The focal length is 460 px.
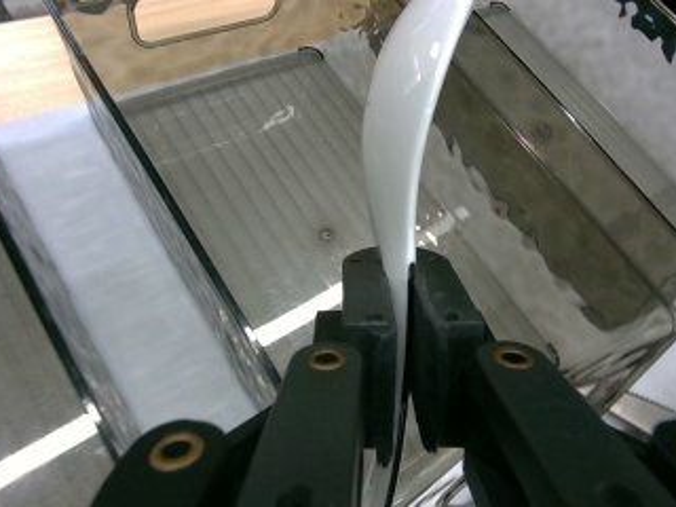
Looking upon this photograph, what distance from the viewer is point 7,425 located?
0.593ft

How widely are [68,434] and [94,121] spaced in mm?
161

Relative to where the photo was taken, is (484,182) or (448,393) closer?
(448,393)

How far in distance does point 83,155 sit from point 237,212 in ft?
0.278

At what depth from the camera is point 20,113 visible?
0.803 ft

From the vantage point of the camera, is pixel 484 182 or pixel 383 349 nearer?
pixel 383 349

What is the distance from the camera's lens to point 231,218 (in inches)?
9.58

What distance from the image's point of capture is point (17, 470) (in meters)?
0.175

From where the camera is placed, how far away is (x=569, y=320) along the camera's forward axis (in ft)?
0.749

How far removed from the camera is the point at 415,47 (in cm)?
9.7

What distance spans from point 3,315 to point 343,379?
0.640ft

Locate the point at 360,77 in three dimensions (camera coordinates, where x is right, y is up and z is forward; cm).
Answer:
(1.4, 11.3, 29.1)

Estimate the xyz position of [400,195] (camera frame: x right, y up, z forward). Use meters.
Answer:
(0.013, 0.012, 0.097)

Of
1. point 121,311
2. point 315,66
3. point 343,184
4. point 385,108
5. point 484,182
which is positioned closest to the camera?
point 385,108

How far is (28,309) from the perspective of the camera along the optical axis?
0.202m

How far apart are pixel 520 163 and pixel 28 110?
25.5 centimetres

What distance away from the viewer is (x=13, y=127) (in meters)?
0.240
